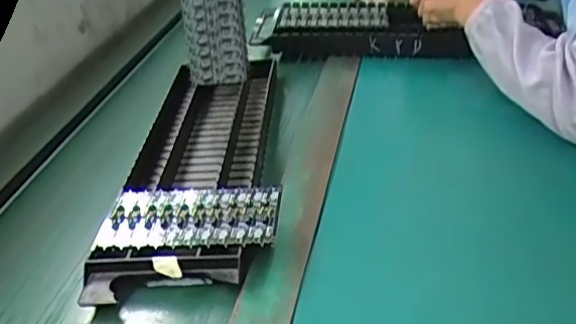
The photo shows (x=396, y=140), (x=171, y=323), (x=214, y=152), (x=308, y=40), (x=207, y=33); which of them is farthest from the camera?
(x=396, y=140)

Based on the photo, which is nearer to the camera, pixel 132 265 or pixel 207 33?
pixel 132 265

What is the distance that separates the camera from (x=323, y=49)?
2.671 feet

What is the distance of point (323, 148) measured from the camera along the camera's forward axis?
630 millimetres

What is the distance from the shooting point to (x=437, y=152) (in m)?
0.960

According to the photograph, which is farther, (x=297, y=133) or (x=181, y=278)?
(x=297, y=133)

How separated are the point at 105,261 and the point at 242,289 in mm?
124

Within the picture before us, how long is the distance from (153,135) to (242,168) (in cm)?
11.3

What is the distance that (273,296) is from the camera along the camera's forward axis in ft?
1.588

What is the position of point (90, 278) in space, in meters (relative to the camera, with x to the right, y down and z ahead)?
(-0.172, 0.101, 0.508)

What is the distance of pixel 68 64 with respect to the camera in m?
0.896

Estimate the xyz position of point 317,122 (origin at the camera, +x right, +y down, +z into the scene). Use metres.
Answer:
(0.035, -0.047, 0.685)

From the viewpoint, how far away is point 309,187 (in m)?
0.590

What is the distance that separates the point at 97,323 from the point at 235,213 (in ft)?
0.487

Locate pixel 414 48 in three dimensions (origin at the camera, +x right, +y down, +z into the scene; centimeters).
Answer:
(17.1, -15.4, 79.1)

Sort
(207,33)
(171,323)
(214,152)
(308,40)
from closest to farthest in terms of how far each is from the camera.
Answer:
(171,323) → (214,152) → (207,33) → (308,40)

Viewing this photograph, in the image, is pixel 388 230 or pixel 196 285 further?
pixel 388 230

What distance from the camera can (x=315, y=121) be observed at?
26.98 inches

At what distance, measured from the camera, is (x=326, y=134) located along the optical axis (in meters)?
0.662

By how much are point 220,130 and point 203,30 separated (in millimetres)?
130

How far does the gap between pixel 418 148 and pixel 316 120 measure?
0.340 m

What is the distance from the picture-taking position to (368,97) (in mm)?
943

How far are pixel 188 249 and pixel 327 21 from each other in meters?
0.464
